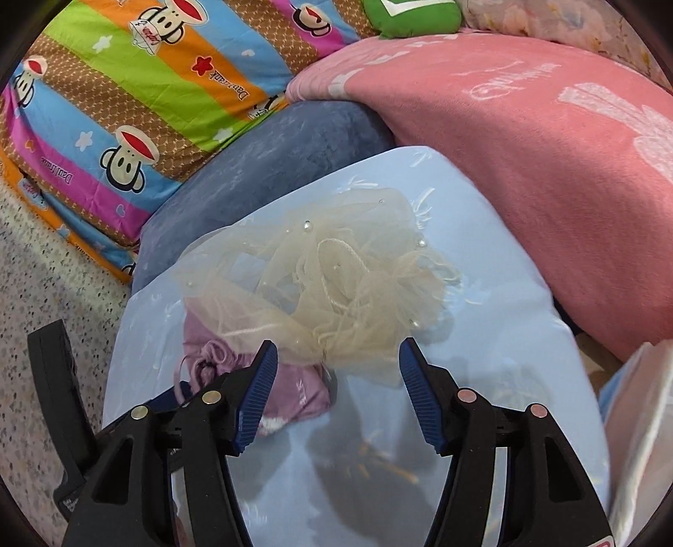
Query: the spot at pixel <440, 161> vs the spot at pixel <396, 466>, which is further away
Result: The spot at pixel <440, 161>
Query: From this vantage point, how far off is the spot at pixel <540, 153>? No need to be exact.
Result: 186 mm
Query: What is the depth value of the spot at pixel <473, 388>? No need to be exact.
Result: 131 mm
Query: What is the depth value of the spot at pixel <372, 402>? No need to be exact.
Result: 153 mm
Query: Which object has the greater depth, the spot at pixel <220, 406> or the spot at pixel <447, 470>?
Result: The spot at pixel <447, 470>
